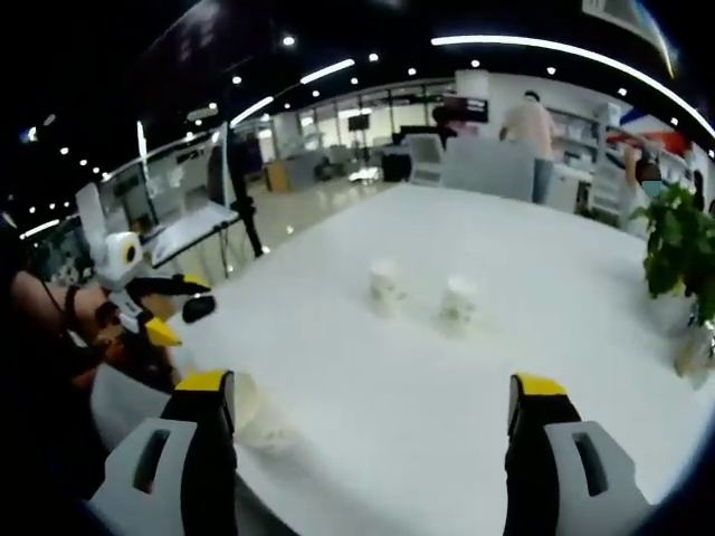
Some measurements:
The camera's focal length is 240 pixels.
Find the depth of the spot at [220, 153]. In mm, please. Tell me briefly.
From the lens, the spot at [220, 153] is about 458 millimetres away.
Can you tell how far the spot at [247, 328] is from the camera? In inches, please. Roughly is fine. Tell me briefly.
Relative to the camera, the spot at [247, 328] sits at a depth of 16 inches.
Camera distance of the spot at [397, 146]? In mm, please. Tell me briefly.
From the viewpoint of this photo, the spot at [397, 146] is 4027 millimetres away.
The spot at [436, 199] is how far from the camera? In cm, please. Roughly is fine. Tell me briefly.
The spot at [436, 199] is at a depth of 92 centimetres.
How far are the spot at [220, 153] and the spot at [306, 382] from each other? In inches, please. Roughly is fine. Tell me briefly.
The distance of the spot at [220, 153] from the spot at [306, 382] is about 22 inches.
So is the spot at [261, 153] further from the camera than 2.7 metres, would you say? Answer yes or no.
Yes.
